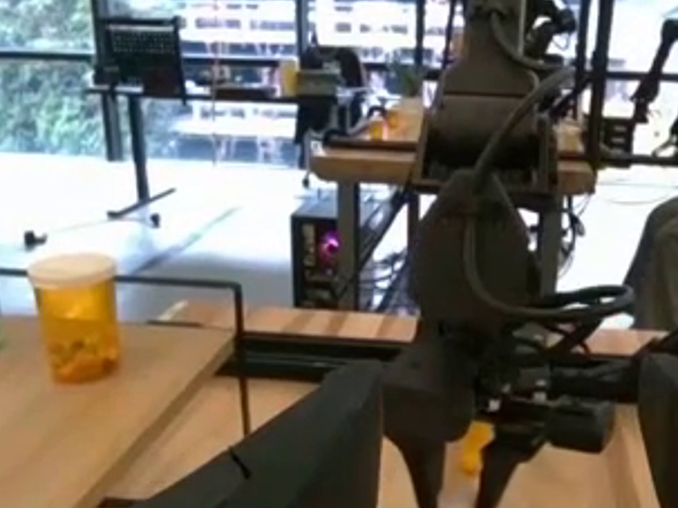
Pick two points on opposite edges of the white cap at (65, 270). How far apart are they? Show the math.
Physical size ≈ 4.6 cm
Endpoints: (27, 270), (115, 270)
Size in pixels = 115 − 27 = 88 px
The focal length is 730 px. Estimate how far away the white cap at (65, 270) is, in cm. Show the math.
Depth = focal length × physical size / size in pixels = 730 × 4.6 / 88 = 38.2 cm
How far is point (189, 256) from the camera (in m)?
3.504
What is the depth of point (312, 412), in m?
0.085
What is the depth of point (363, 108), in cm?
376.1
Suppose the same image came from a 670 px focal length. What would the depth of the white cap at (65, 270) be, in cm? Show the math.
Depth = focal length × physical size / size in pixels = 670 × 4.6 / 88 = 35.0 cm
